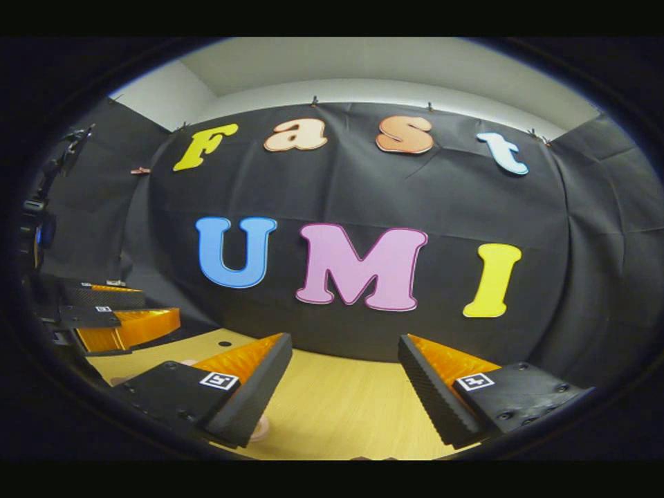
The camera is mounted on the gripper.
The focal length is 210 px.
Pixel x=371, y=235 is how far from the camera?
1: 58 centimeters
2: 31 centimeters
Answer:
1
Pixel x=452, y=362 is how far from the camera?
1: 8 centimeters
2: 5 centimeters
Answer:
1
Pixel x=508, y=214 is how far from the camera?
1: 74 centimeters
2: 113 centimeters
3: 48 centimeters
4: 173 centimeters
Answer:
3
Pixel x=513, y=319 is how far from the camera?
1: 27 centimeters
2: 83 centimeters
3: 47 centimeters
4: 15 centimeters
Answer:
3
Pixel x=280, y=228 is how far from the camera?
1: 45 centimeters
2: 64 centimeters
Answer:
2
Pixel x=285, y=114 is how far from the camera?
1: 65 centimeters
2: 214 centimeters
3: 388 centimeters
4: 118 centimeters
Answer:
1
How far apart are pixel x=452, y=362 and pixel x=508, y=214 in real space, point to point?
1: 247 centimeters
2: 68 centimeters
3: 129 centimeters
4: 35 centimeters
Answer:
2
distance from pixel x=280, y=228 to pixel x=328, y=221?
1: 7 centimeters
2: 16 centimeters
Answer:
2
